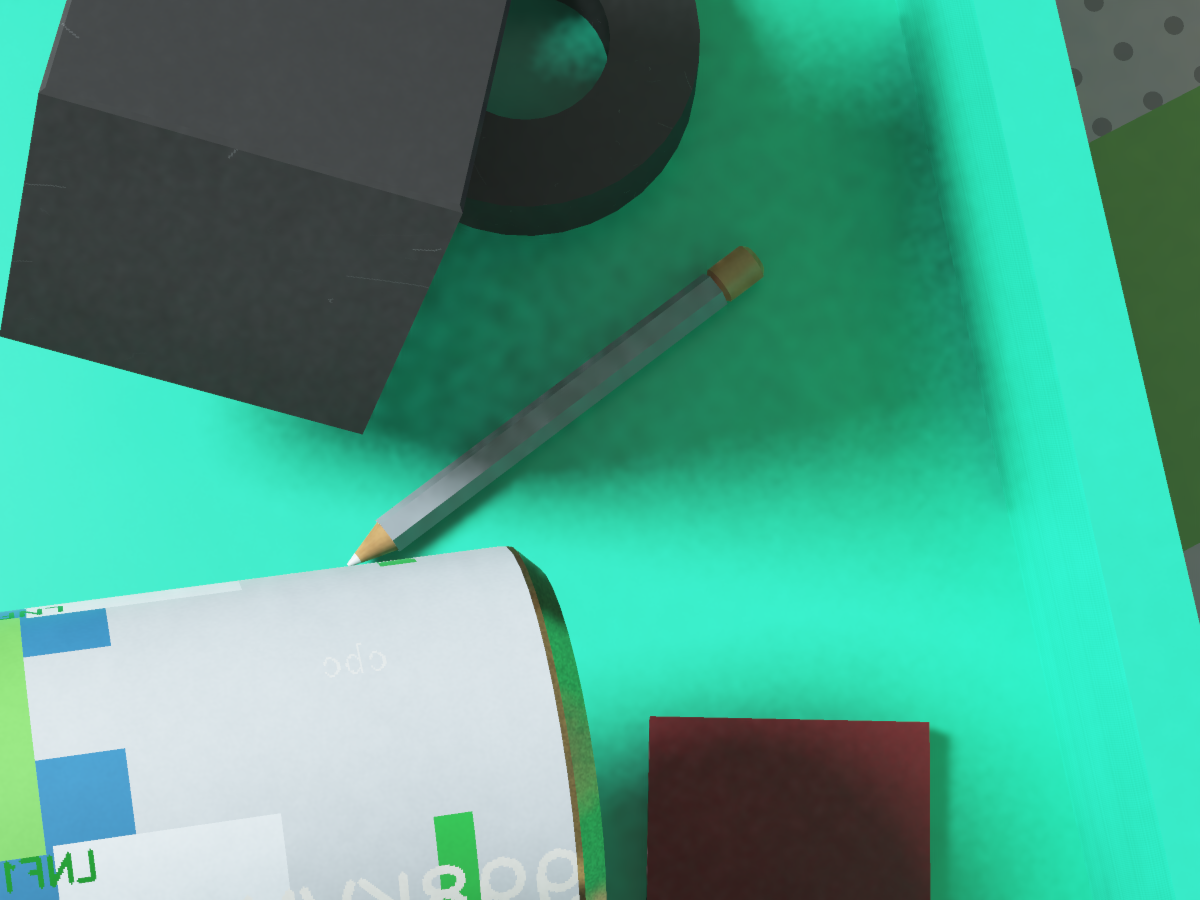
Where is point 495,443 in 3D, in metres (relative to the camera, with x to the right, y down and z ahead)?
(-0.019, -0.001, 0.567)

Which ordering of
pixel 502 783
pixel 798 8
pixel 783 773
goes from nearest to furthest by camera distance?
pixel 502 783
pixel 783 773
pixel 798 8

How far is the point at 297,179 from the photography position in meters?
0.458

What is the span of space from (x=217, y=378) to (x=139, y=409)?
5.4 cm

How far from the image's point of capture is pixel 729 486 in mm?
573

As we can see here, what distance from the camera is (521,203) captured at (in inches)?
22.23

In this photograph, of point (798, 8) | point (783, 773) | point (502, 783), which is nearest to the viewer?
point (502, 783)

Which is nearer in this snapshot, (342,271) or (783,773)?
(342,271)

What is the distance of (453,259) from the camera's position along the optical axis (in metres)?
0.582

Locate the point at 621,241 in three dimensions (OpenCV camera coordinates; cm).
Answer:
(0.4, -4.0, 58.3)

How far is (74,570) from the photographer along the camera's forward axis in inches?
22.36

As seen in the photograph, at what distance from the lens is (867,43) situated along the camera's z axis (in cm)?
59.2

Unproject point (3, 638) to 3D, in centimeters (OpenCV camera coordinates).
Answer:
(-9.0, 2.9, 46.1)

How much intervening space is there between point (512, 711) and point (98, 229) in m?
0.103

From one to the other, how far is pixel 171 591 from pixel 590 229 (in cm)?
14.0

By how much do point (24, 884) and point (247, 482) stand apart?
0.144m

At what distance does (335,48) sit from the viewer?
1.517 ft

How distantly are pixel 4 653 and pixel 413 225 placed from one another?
0.089 meters

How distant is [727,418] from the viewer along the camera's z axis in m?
0.576

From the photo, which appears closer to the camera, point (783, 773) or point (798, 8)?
point (783, 773)

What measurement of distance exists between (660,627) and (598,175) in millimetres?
85

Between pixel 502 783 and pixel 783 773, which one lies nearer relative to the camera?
pixel 502 783

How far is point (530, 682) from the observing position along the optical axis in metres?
0.458
